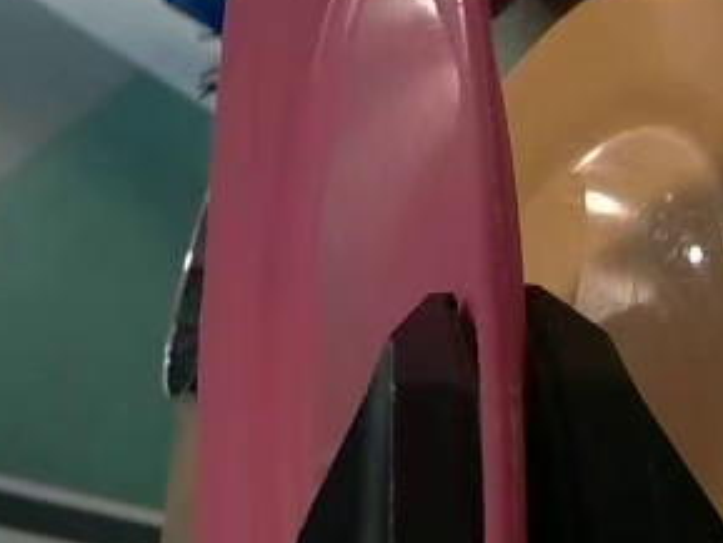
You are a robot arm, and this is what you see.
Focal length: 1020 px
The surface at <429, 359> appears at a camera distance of 0.09 metres.
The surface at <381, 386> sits 0.08 metres from the camera.
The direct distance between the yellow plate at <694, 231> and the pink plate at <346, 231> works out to 0.09 metres.
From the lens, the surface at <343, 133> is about 0.19 metres away.
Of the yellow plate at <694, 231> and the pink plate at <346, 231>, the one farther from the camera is the yellow plate.
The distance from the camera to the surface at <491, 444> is 0.07 metres.
